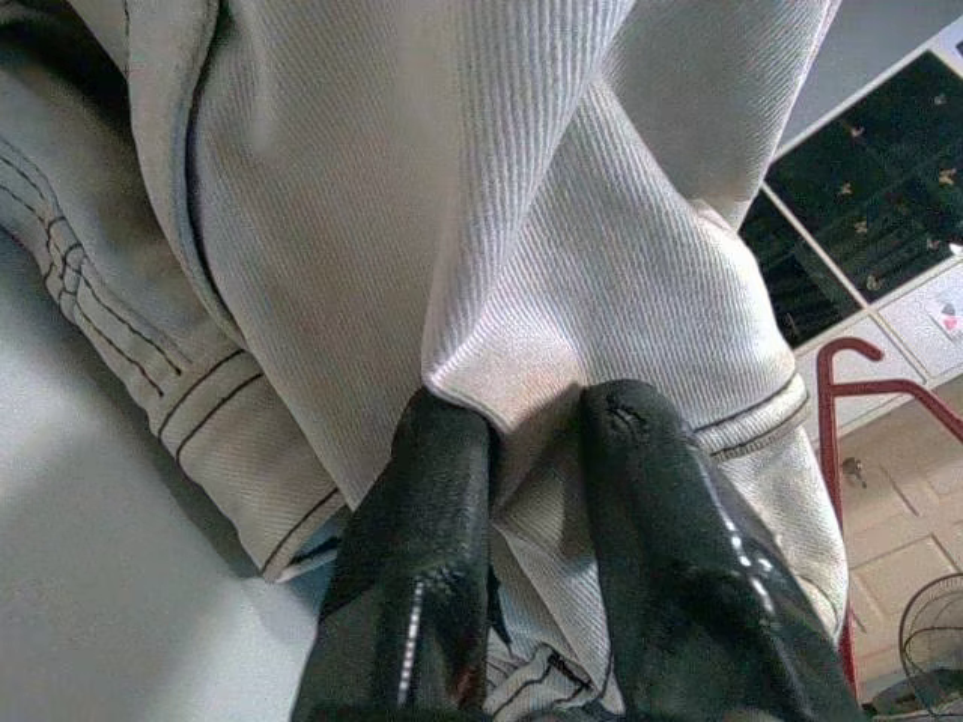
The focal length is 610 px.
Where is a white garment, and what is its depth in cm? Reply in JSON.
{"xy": [479, 202], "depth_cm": 7.3}
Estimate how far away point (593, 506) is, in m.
0.085
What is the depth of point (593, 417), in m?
0.086
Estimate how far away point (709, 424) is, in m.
0.110
